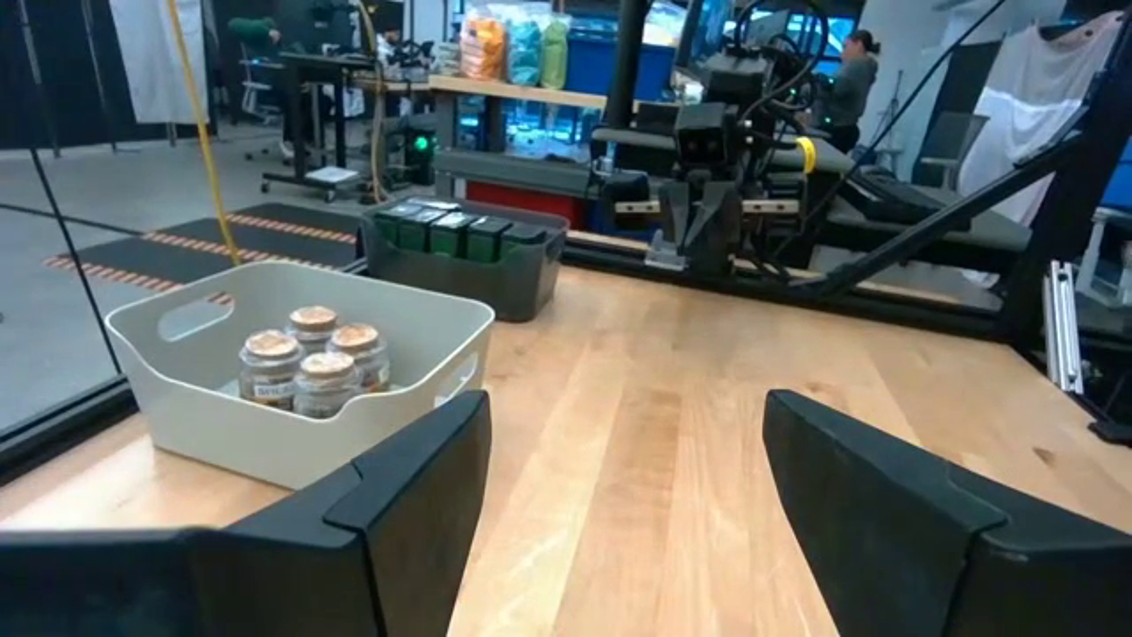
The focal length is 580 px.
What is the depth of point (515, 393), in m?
0.449
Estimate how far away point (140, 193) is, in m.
4.016
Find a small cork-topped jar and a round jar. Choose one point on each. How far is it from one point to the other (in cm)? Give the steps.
Small cork-topped jar: pixel (328, 383), depth ≈ 33.1 cm
Round jar: pixel (312, 326), depth ≈ 38.0 cm
Gap in the image plane ≈ 4.5 cm
Depth gap = 38.0 - 33.1 = 4.9 cm
Total distance = √(gap in the image plane² + depth gap²) = √(4.5² + 4.9²) = 6.7 cm
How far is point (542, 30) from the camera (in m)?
2.247
